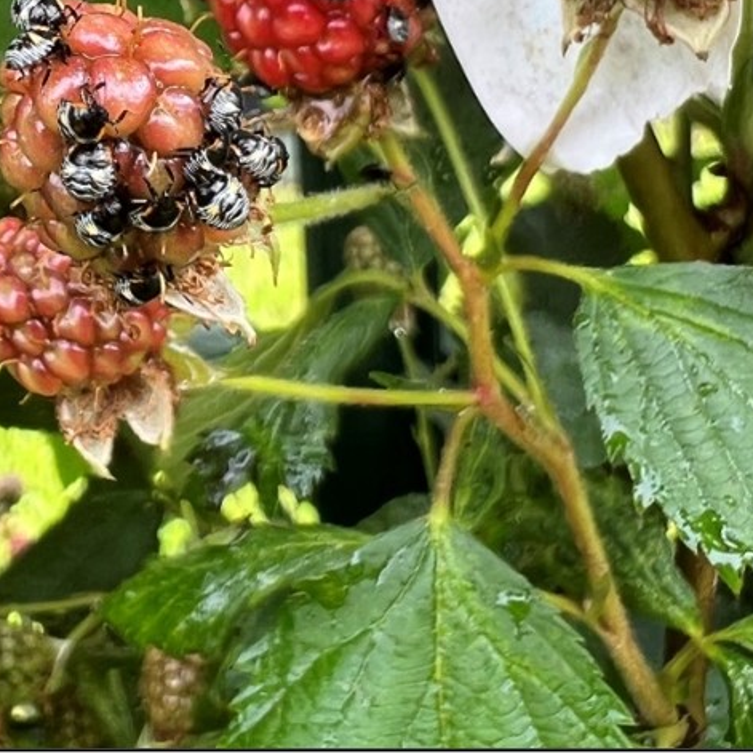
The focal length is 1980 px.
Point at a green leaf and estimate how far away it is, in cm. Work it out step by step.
Location: (422, 657)
Edge pixels: (240, 657), (595, 664)
Span in pixels = √((595 - 240)² + (664 - 657)²) = 355 px
Physical span ≈ 3.5 cm
Depth = focal length × physical span / span in pixels = 1980 × 3.5 / 355 = 19.5 cm
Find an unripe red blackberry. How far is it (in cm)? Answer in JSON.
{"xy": [128, 144], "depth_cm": 15.7}
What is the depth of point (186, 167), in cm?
15.8
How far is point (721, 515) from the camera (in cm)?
19.8
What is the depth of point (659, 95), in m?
0.203
